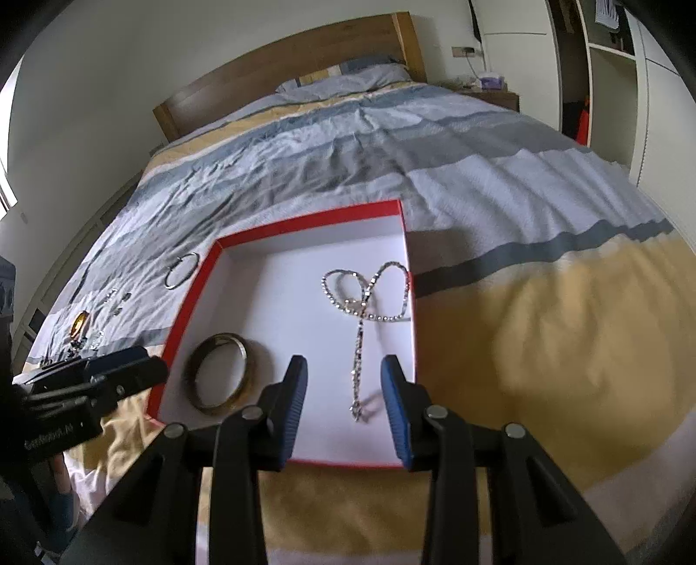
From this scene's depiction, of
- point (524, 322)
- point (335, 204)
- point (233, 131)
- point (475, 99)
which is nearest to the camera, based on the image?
point (524, 322)

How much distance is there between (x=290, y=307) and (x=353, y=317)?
0.06 m

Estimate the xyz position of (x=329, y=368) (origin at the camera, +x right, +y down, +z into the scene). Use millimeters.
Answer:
(-10, 53, 184)

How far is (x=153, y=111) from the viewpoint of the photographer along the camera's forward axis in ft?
3.99

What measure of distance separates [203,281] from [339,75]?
149.4 centimetres

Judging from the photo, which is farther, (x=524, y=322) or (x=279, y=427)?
(x=524, y=322)

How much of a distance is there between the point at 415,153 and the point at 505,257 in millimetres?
255

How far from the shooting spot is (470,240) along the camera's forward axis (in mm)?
211

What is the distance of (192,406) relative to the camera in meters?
0.19

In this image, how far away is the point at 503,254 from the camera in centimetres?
18.9

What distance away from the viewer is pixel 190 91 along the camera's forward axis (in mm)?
1194

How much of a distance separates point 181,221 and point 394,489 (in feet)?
1.87

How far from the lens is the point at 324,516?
0.11 metres

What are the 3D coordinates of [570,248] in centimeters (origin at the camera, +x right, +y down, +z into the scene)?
(19.6, -3.9, 16.7)

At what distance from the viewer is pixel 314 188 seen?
356 mm

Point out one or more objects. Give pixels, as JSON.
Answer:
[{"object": "dark gold bangle", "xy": [245, 347]}, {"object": "thin silver hoop", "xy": [182, 270]}, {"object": "silver chain", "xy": [360, 347]}]

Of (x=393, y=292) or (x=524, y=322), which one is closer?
(x=524, y=322)

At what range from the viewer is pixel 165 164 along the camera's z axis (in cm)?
110.9
